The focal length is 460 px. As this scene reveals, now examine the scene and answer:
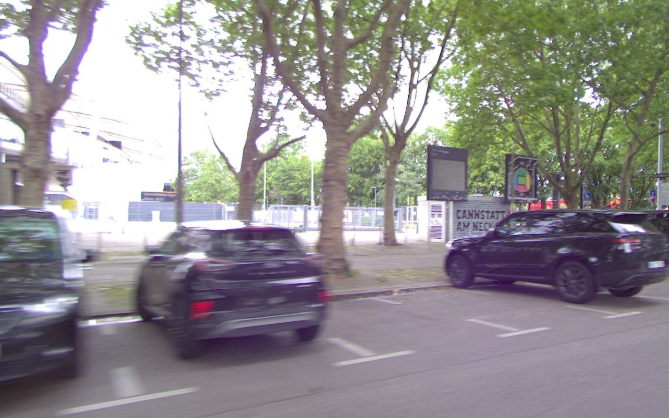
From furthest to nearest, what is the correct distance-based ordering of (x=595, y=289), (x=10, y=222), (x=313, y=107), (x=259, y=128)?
(x=259, y=128)
(x=313, y=107)
(x=595, y=289)
(x=10, y=222)

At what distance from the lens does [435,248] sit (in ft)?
64.1

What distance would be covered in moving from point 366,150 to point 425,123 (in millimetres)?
8804

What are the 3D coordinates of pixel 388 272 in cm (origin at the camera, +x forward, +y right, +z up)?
(1228, 147, -163)

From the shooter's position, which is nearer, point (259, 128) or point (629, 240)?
point (629, 240)

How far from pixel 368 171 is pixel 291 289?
6253 cm

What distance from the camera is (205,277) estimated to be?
16.0 ft

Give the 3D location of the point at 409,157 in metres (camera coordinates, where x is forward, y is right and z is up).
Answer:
(64.40, 10.54, 6.94)

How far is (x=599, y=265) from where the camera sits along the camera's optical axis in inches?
328

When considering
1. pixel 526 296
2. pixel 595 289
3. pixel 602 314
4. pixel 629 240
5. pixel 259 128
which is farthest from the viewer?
pixel 259 128

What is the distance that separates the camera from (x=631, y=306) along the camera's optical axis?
25.7ft

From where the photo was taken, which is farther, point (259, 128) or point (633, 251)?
point (259, 128)

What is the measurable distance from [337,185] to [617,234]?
6212 mm

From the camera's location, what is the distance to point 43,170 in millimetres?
14579

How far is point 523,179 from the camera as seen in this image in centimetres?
2781

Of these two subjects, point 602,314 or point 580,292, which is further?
point 580,292

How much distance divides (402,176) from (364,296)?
49513mm

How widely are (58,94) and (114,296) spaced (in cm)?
888

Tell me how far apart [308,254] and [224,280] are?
112 centimetres

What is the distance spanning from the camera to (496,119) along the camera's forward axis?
30415mm

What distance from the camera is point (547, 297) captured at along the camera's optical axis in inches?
344

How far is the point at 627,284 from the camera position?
9.42 metres

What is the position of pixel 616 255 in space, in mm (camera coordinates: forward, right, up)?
(8103, 5049, -801)
